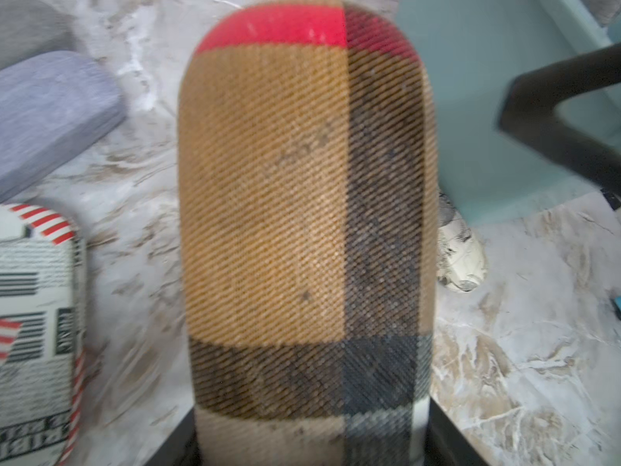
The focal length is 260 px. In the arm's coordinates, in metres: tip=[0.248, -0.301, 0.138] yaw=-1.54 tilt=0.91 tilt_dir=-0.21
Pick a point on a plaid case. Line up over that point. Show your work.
Plaid case: pixel (306, 201)
Going straight down, the gripper lands at: (264, 375)
Offset right in the image ≈ -0.019 m, ignoring height (the point only appears right of the landing spot because of the viewpoint)
Offset up in the image ≈ 0.038 m
Image right, in the arm's axes = (cos(yaw), sin(yaw)) = (cos(-1.54), sin(-1.54)) = (0.031, -1.000)
Image up, in the arm's axes = (-sin(yaw), cos(yaw)) = (1.000, 0.031)
Move = offset right · image right + offset up · image up = -0.019 · (0.031, -1.000) + 0.038 · (1.000, 0.031) = (0.037, 0.020) m
New position = tip + move = (0.248, -0.301) + (0.037, 0.020) = (0.285, -0.281) m
Distance to move = √(0.037² + 0.020²) = 0.042 m
Lined up to begin with (within 0.02 m)? 0.042 ≥ 0.02, so no
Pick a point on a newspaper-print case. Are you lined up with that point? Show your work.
Newspaper-print case: pixel (11, 322)
Going straight down, the gripper lands at: (264, 375)
Offset right in the image ≈ -0.153 m
Offset up in the image ≈ 0.029 m
Image right, in the arm's axes = (cos(yaw), sin(yaw)) = (cos(-1.54), sin(-1.54)) = (0.031, -1.000)
Image up, in the arm's axes = (-sin(yaw), cos(yaw)) = (1.000, 0.031)
Move = offset right · image right + offset up · image up = -0.153 · (0.031, -1.000) + 0.029 · (1.000, 0.031) = (0.024, 0.154) m
New position = tip + move = (0.248, -0.301) + (0.024, 0.154) = (0.272, -0.147) m
Distance to move = √(0.024² + 0.154²) = 0.156 m
Lined up (within 0.02 m)? 0.156 ≥ 0.02, so no
